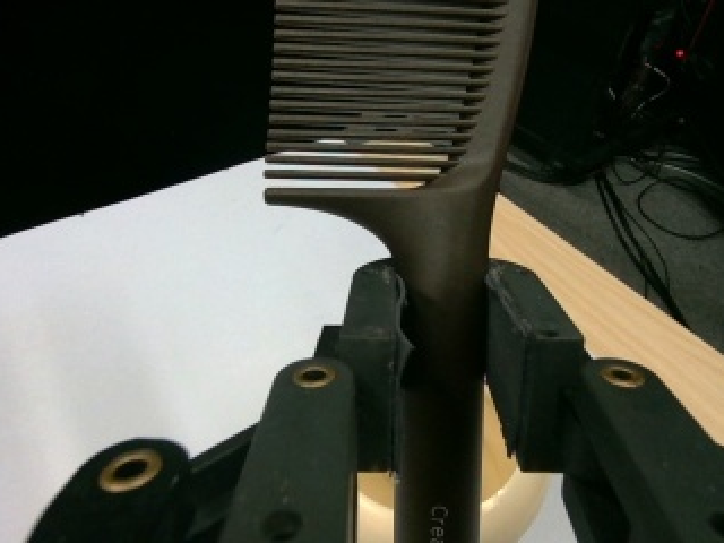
**Find the depth of the brown comb at (417, 145). Answer in cm. A rough figure will do. Not visible? Then just say "can't see it".**
10 centimeters.

**Which object, point (139, 376) or point (521, 487), has more distance to the camera?**
Point (139, 376).

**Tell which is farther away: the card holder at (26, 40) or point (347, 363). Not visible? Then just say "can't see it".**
can't see it

**From the camera, how far is point (693, 182) (cm)? A rough figure will do.**
153 centimeters.

